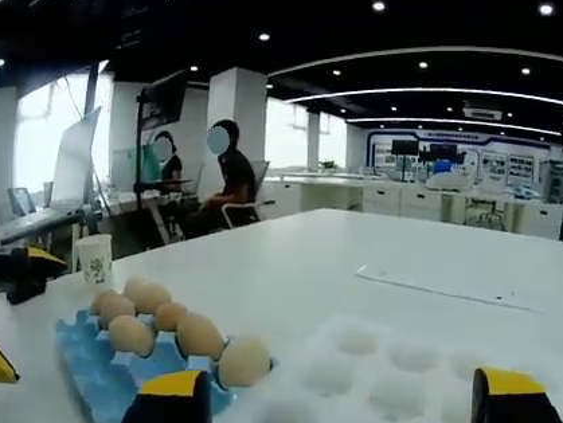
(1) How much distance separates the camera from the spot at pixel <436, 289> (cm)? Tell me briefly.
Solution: Around 36.4 cm.
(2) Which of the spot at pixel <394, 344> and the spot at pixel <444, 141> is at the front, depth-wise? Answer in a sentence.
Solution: It's the spot at pixel <394, 344>.
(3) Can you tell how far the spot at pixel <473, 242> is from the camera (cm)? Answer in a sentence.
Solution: Its depth is about 59.7 cm.
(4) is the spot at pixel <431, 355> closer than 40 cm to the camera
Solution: yes
